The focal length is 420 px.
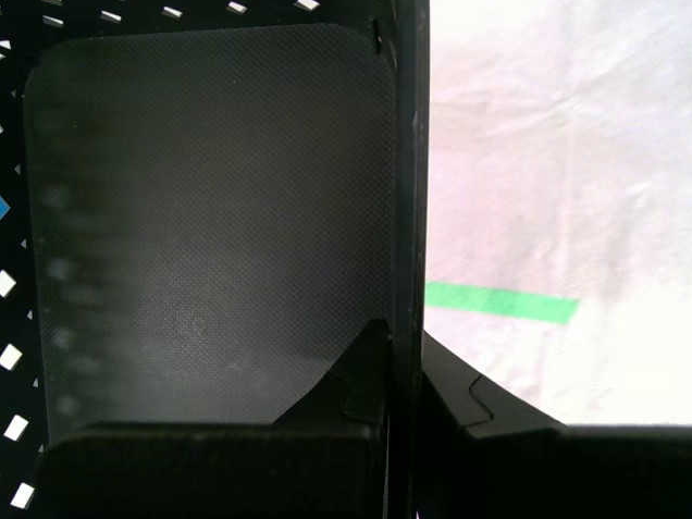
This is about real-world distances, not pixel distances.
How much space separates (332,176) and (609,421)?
286 mm

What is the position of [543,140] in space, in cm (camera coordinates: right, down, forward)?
(15.3, -9.2, 32.2)

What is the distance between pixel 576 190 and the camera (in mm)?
314

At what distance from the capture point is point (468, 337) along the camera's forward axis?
32.0 centimetres

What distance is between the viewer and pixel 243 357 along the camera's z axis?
0.16m

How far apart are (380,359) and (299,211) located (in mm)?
77

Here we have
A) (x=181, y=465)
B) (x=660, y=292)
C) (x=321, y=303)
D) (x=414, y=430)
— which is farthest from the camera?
(x=660, y=292)

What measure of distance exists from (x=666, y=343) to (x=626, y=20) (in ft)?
0.80

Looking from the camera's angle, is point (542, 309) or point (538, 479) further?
point (542, 309)

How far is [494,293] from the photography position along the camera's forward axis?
31.9 cm

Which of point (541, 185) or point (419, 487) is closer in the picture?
point (419, 487)

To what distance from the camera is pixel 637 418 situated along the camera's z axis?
29.0cm

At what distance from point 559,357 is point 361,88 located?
0.26 m

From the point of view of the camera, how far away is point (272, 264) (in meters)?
0.15

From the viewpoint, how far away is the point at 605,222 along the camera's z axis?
30.8 cm

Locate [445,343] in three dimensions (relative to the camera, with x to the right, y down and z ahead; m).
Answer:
(0.077, 0.065, 0.323)

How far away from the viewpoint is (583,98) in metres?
0.32

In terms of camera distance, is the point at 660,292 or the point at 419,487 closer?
the point at 419,487

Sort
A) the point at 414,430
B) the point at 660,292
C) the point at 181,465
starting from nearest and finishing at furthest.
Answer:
1. the point at 181,465
2. the point at 414,430
3. the point at 660,292

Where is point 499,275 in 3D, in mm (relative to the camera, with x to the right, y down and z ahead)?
(118, 13, 320)

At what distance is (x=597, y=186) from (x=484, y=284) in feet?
0.37

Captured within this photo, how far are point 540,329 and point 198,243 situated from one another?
0.848 ft

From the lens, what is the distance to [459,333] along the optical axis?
0.32 metres
